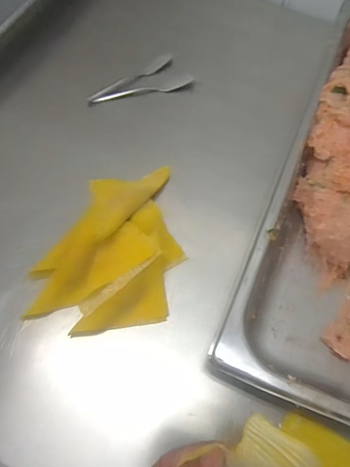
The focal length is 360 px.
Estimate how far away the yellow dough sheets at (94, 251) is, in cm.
37.1
